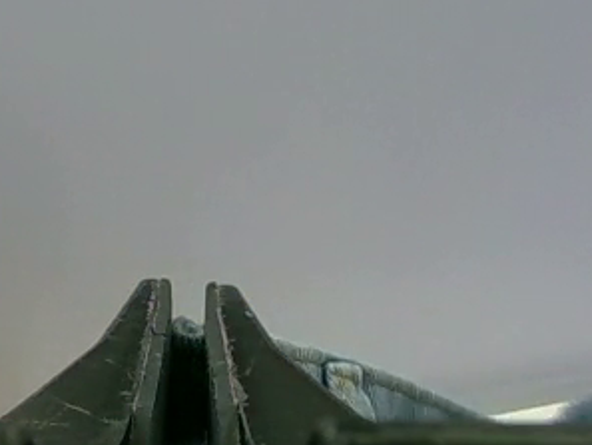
Taking depth into account, point (128, 378) and point (264, 220) are 67.1 cm apart.
The direct distance between point (527, 340) and point (369, 56) works out to 39.0 cm.
Point (351, 140) lies at a distance from point (126, 68) of about 21.5 cm.
Point (264, 220) is at a depth of 76.5 cm.
